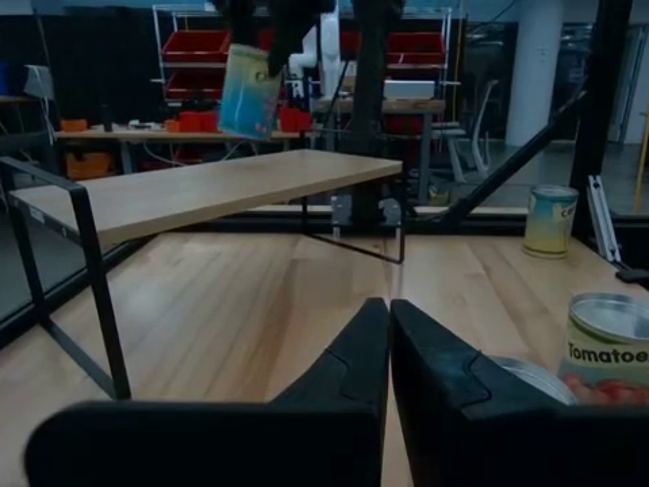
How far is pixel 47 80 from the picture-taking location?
11.818ft

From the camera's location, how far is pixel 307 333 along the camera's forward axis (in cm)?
46.1

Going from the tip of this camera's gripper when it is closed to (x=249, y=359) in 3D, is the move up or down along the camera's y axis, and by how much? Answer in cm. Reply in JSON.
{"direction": "down", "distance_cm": 9.0}

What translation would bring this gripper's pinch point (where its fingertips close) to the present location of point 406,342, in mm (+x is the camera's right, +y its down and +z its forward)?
(-2, -1, -25)

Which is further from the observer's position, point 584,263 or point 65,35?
point 65,35

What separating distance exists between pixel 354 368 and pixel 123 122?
4011 millimetres

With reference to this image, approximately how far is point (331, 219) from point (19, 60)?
4.002m

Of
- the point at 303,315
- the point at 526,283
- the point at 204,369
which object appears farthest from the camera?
the point at 526,283

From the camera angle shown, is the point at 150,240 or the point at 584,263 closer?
the point at 584,263

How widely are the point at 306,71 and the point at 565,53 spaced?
251.6 cm

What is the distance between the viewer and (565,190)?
63.6cm

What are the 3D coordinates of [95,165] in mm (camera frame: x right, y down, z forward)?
(-1817, -619, 3616)

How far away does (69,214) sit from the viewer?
0.362 m

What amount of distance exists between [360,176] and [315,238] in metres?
0.241

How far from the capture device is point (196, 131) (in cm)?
316.7

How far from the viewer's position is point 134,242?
0.708m

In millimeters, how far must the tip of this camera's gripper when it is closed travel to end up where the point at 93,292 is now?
292

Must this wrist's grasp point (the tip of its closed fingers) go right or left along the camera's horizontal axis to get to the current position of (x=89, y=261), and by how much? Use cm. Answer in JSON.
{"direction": "left", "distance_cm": 18.5}

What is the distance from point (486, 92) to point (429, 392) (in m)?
4.069

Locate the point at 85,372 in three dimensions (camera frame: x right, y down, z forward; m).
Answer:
(-0.216, 0.117, 0.410)

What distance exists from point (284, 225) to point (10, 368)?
0.448 metres

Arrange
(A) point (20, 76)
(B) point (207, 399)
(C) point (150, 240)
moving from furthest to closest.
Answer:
1. (A) point (20, 76)
2. (C) point (150, 240)
3. (B) point (207, 399)

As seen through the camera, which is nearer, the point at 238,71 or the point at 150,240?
the point at 238,71

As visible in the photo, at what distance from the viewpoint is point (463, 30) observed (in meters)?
3.514

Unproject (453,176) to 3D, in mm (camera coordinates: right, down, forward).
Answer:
(999, -515, 3311)

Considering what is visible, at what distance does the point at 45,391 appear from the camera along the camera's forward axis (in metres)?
0.385

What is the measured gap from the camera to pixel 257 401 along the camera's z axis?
36.4 centimetres
